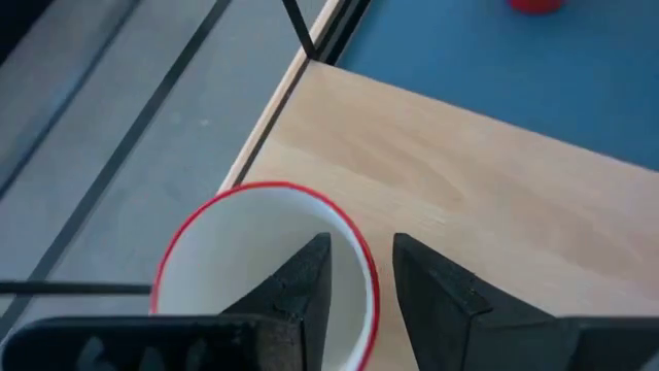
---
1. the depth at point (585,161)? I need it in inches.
8.2 inches
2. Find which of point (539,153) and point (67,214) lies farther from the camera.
Point (67,214)
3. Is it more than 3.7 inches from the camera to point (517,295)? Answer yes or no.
Yes
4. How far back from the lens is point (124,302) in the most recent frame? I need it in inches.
49.7 inches
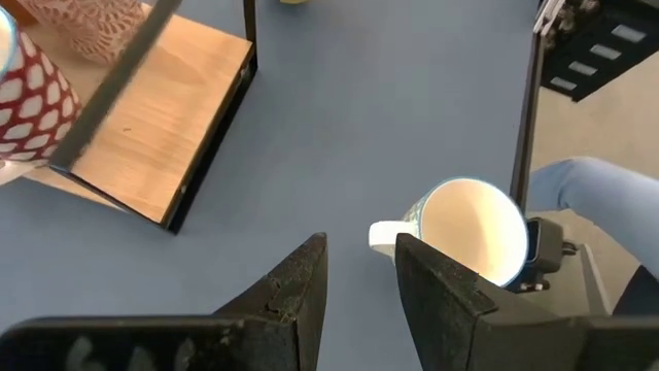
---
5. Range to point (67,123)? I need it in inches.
9.5 inches
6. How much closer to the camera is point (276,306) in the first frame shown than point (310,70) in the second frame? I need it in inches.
12.7 inches
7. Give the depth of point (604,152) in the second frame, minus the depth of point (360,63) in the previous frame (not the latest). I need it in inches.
42.6 inches
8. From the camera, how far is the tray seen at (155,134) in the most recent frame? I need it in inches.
11.5 inches
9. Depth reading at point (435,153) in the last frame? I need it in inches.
14.8 inches
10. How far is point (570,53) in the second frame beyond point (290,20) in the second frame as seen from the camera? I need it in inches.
8.3 inches
